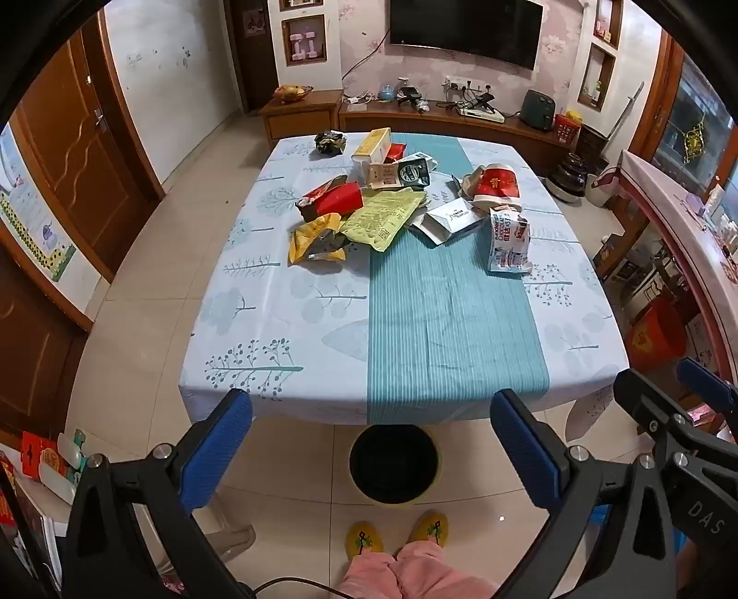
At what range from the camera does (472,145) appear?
611mm

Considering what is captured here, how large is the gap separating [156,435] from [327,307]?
106.6 centimetres

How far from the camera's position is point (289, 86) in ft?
4.211

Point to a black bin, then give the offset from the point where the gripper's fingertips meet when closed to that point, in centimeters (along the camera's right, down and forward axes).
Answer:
[393, 463], offset (7.9, 42.1, 64.1)

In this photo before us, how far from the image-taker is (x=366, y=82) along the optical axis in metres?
1.560

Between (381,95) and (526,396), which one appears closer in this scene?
(526,396)

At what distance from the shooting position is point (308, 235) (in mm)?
394

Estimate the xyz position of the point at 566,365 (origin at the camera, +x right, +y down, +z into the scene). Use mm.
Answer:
(264, 71, 305)

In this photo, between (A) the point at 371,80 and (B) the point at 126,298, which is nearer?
(B) the point at 126,298

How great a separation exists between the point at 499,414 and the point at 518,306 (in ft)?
1.043

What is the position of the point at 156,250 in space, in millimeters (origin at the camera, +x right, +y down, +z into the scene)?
(-1318, -383, 1384)

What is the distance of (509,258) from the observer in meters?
0.370

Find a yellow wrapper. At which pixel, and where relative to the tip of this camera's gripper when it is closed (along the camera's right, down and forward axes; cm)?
(312,235), offset (-7.8, -14.4, 26.1)

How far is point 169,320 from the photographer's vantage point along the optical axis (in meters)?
1.121

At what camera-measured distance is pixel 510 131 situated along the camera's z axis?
1.467 m

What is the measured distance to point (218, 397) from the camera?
30.9 centimetres

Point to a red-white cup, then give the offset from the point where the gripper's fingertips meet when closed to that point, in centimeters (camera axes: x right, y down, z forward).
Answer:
(495, 184), offset (20.8, -24.3, 26.5)

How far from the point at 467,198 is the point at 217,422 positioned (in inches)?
19.88

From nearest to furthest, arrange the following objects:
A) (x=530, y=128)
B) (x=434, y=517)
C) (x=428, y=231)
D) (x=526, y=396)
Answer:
1. (x=526, y=396)
2. (x=428, y=231)
3. (x=434, y=517)
4. (x=530, y=128)

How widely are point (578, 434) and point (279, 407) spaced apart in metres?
0.560

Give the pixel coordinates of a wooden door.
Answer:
[78, 152]

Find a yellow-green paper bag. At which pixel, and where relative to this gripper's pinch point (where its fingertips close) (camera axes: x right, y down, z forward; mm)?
(384, 214), offset (25, -176, 263)

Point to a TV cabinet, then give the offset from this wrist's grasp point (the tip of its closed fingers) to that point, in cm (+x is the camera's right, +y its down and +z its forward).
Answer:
[452,120], offset (54.5, -127.2, 133.9)
